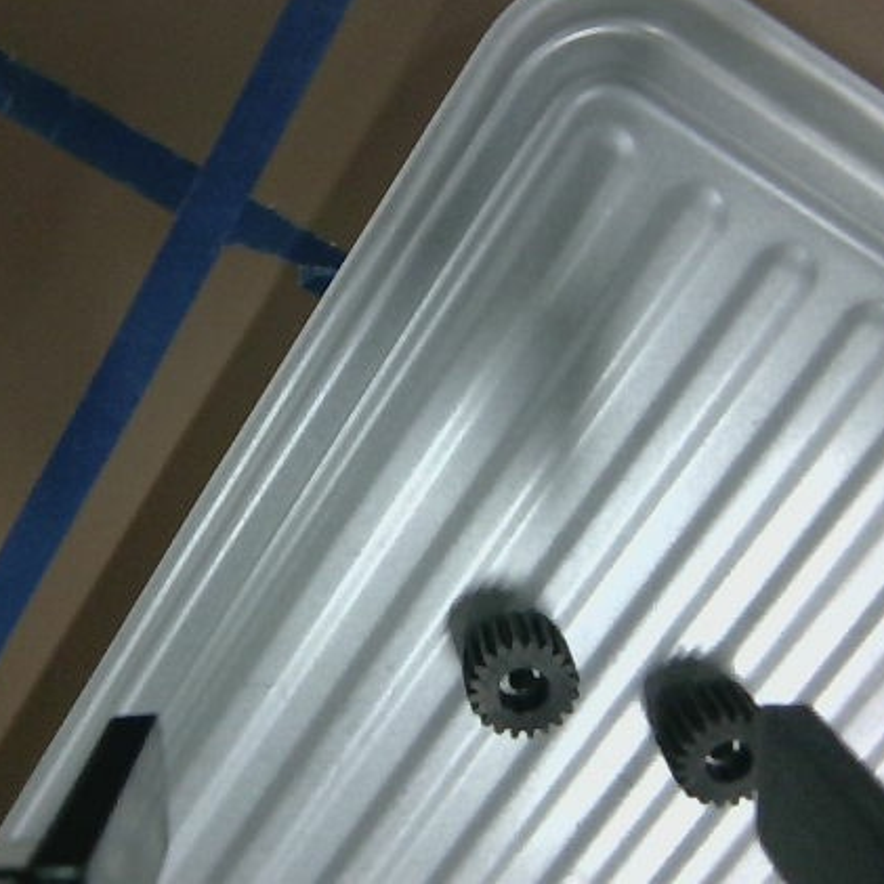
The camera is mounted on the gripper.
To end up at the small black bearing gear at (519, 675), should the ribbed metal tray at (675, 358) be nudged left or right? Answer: left
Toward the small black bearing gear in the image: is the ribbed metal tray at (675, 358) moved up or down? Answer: down
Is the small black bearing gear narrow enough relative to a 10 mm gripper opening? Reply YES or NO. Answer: NO
